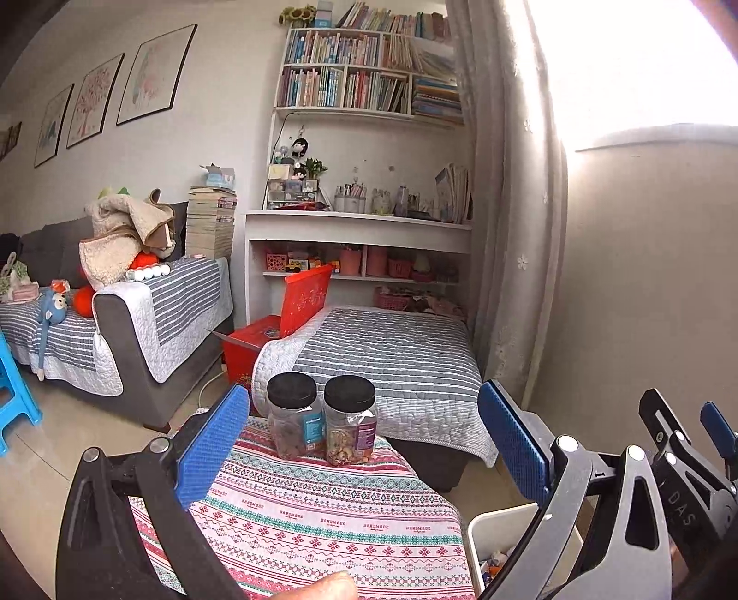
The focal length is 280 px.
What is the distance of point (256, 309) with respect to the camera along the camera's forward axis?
122.2 centimetres

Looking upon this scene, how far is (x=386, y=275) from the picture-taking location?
1397 mm

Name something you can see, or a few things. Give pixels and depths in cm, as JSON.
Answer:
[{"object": "worktop", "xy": [323, 517], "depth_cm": 38.2}, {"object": "white bookshelf", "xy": [364, 92], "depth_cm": 110.7}, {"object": "grey striped quilt", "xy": [391, 359], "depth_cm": 69.7}, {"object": "red box", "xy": [295, 319], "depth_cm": 93.4}]

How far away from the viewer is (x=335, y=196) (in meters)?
1.315

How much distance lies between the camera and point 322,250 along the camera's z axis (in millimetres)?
1385

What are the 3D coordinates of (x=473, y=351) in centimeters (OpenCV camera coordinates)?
(35.6, 14.8, 86.4)

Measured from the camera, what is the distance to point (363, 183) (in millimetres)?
1309

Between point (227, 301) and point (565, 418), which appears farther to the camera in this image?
point (227, 301)

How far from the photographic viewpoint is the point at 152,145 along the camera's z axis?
3.732ft

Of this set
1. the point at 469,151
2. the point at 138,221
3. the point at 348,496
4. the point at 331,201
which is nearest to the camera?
the point at 348,496

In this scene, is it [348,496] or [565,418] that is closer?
[348,496]

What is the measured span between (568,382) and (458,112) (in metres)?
1.254

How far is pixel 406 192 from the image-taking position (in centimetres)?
129.6

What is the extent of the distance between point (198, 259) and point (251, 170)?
54.9cm

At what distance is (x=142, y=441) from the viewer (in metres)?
0.693

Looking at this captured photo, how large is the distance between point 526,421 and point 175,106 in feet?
6.406

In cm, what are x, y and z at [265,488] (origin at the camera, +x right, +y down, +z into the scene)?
(-17.7, 33.1, 41.6)

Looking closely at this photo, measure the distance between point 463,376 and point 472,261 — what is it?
51.7 cm
